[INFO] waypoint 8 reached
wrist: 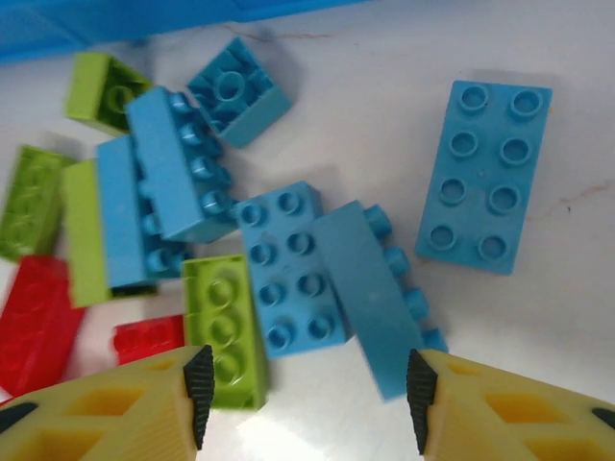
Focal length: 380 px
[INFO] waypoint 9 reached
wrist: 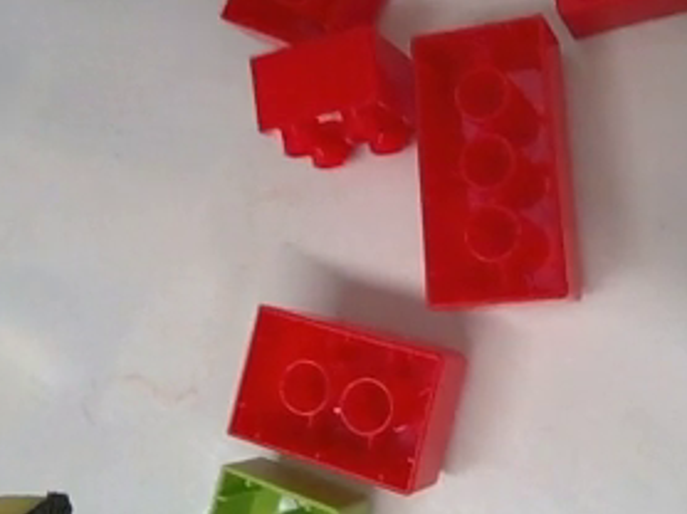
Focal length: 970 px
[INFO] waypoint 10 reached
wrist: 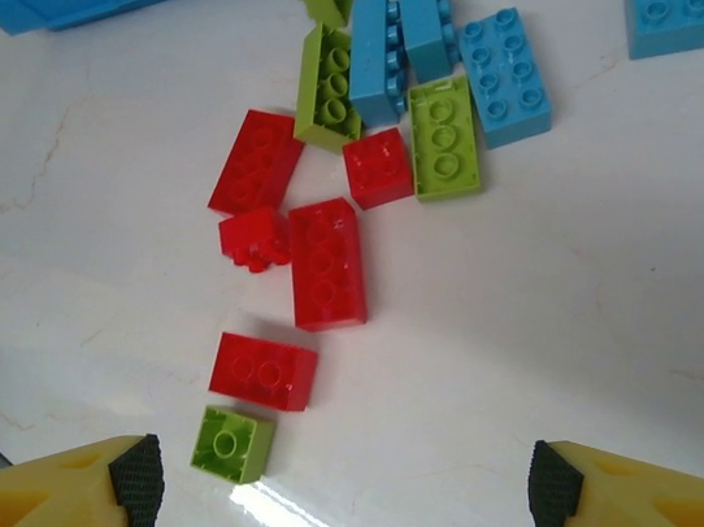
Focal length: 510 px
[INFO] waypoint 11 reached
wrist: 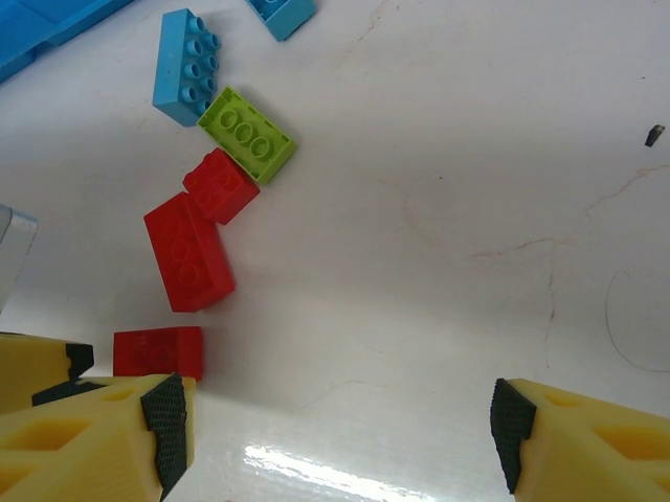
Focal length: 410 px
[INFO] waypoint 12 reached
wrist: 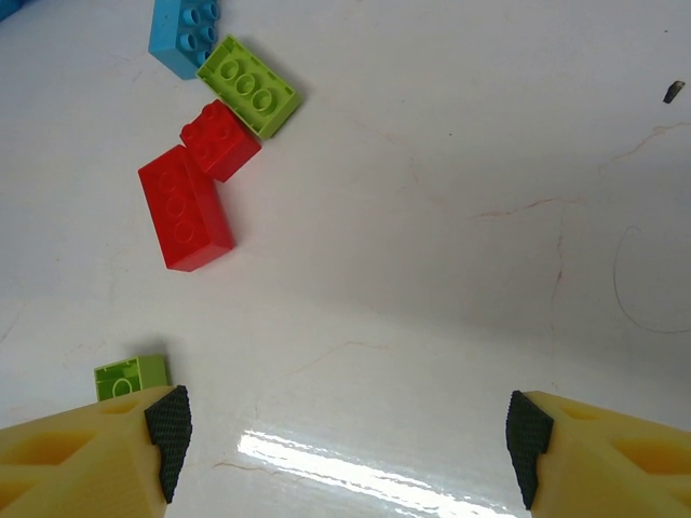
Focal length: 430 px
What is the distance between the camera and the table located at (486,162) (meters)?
0.204
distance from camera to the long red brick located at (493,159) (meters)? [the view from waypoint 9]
0.215
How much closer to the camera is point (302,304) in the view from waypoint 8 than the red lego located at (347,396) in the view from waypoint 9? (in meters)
0.082
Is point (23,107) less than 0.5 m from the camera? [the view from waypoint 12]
yes
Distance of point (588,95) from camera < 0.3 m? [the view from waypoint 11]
yes
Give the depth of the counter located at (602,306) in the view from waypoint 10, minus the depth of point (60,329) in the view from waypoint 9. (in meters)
-0.055
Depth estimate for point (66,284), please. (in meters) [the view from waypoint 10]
0.343
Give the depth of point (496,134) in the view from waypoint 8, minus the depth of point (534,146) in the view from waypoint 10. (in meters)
-0.133
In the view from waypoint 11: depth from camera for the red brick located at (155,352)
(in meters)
0.230
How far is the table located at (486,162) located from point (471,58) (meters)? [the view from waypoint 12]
0.056
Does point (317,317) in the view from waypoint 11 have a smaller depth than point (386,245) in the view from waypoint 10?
yes
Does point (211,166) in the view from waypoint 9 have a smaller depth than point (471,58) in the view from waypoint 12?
no
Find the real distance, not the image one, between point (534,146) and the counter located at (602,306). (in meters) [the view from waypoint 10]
0.086
